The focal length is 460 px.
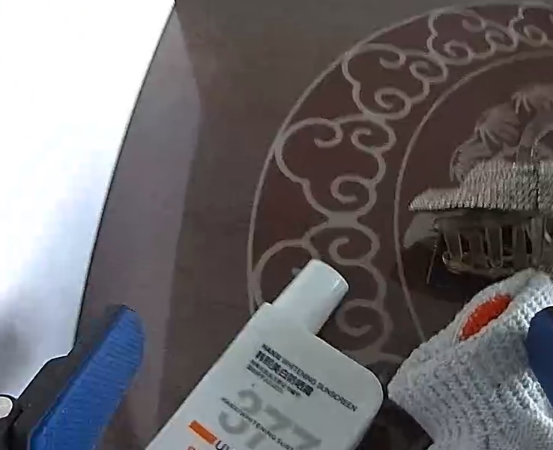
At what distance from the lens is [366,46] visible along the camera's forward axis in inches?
8.06

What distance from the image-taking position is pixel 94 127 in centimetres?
16.3

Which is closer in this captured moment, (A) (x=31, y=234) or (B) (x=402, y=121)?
(A) (x=31, y=234)

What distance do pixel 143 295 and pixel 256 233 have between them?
4.6 centimetres

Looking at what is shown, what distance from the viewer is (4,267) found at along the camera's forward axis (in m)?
0.112

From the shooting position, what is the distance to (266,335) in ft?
0.412

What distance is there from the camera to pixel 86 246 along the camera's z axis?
6.33 inches

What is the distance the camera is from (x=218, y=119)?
0.191 m

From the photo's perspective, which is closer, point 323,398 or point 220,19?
point 323,398

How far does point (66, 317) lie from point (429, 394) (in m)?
0.117

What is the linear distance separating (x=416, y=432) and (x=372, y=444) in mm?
14

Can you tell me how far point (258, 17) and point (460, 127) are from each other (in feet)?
0.390

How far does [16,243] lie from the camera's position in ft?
0.386

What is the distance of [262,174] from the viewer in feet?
0.577

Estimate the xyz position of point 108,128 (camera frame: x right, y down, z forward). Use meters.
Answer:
(-0.068, -0.037, 0.174)

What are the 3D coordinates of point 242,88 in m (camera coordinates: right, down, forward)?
(-0.016, -0.060, 0.199)
